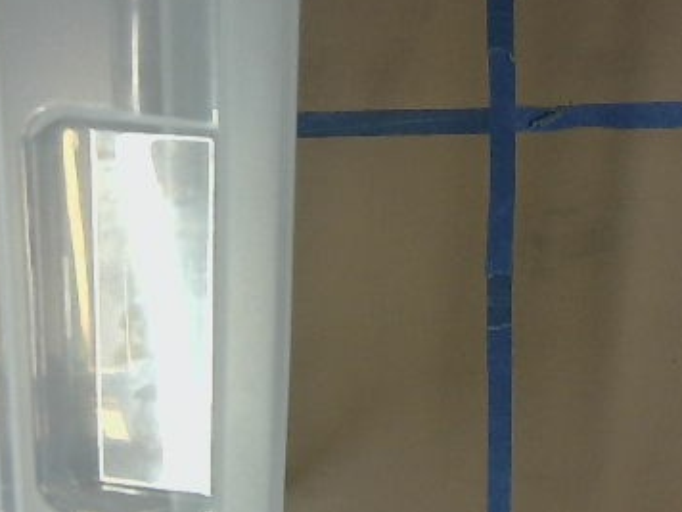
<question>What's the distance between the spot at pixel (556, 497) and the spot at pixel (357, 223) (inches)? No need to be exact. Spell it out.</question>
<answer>six inches</answer>
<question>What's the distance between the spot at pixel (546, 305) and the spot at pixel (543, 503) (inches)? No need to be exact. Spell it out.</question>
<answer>four inches</answer>
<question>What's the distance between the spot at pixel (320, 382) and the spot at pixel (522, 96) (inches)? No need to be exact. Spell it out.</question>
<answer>six inches</answer>
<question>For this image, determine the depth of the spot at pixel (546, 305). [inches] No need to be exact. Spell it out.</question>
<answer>fourteen inches</answer>
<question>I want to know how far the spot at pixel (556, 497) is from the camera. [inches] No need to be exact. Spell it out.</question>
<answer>fifteen inches</answer>
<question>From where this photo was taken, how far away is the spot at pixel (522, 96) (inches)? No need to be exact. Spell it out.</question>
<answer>thirteen inches</answer>
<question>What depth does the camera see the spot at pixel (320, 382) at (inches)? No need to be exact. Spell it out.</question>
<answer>fifteen inches</answer>
